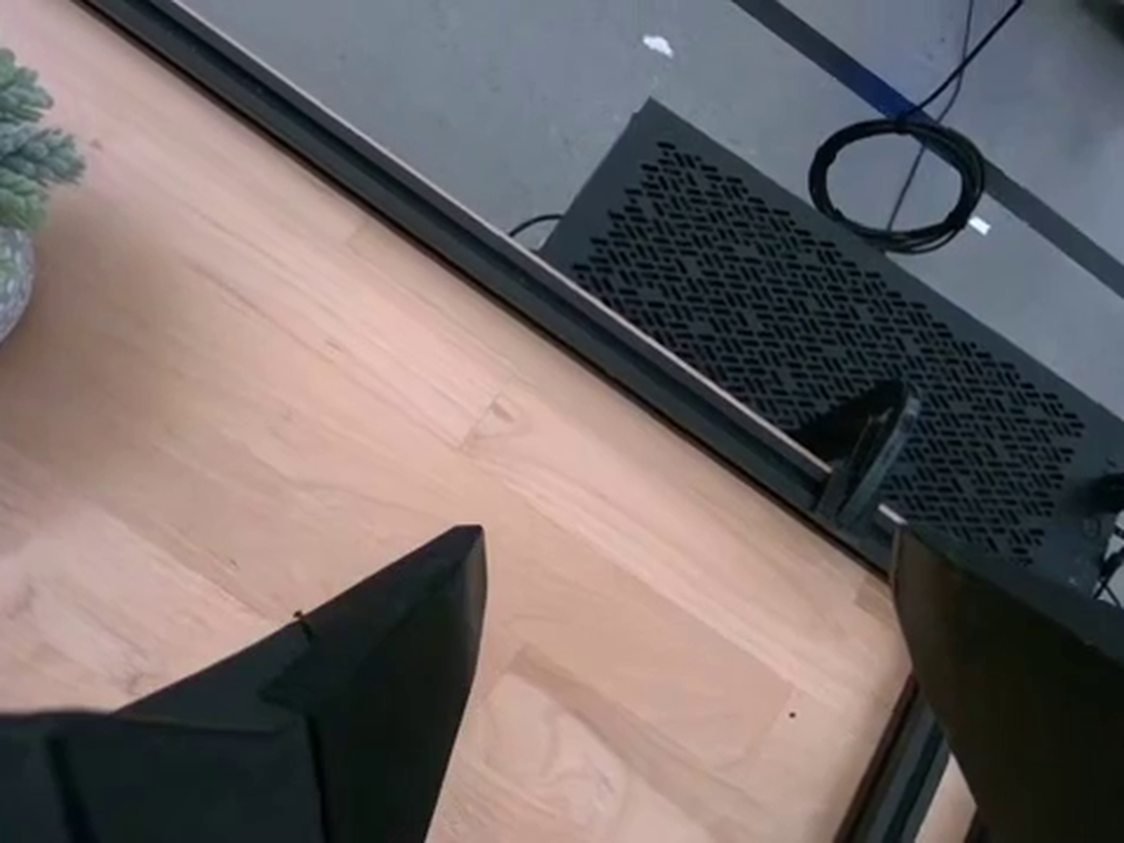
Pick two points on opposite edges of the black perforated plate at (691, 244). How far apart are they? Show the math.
Real size: about 58.7 cm
Edges: (593, 178), (1105, 532)
Apparent size = sqrt((1105 - 593)^2 + (532 - 178)^2) = 622 px
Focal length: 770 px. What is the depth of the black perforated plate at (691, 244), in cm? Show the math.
Depth = focal length * real size / apparent size = 770 * 58.7 / 622 = 72.7 cm
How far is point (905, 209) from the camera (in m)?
1.45
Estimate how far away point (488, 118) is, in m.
1.32
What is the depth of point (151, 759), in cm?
4.2
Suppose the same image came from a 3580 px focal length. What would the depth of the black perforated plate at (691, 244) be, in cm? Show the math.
Depth = focal length * real size / apparent size = 3580 * 58.7 / 622 = 337.9 cm
